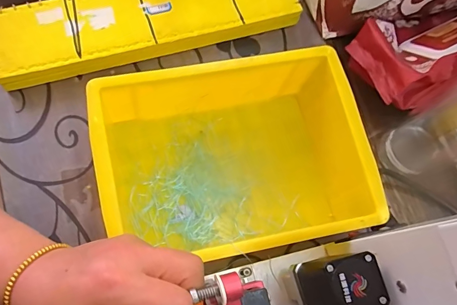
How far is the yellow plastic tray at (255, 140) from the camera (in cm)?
34.2
